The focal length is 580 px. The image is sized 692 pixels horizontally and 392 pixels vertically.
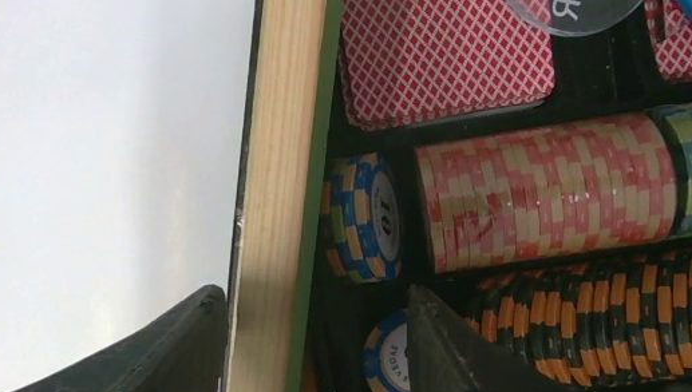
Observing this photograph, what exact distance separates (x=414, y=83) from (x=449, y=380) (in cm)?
11.6

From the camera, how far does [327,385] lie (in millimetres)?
174

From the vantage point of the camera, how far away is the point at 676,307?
0.538 ft

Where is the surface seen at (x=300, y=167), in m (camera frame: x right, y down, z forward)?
(-0.011, -0.007, 0.145)

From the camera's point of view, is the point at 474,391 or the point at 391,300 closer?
the point at 474,391

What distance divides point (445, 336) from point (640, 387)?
106 millimetres

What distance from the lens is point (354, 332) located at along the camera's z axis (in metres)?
0.180

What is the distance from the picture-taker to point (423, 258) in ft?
0.597

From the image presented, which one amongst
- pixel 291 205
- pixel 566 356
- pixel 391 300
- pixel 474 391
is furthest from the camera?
pixel 391 300

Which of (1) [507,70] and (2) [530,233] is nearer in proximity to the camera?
(2) [530,233]

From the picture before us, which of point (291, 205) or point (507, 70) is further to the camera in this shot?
point (507, 70)

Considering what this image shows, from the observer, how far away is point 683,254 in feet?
0.566

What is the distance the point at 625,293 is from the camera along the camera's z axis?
0.168m

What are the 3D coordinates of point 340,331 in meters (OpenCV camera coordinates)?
(-0.002, 0.041, 0.171)

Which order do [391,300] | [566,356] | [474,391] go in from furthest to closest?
[391,300] → [566,356] → [474,391]

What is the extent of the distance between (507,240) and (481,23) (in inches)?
2.70

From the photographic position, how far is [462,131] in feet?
0.617

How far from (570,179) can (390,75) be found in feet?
0.207

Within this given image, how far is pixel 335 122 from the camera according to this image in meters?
0.184

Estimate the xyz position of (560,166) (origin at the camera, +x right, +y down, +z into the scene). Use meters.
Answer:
(0.058, -0.008, 0.159)

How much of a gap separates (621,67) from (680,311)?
0.248ft

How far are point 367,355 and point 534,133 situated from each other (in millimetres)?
86

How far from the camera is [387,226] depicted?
0.174 metres
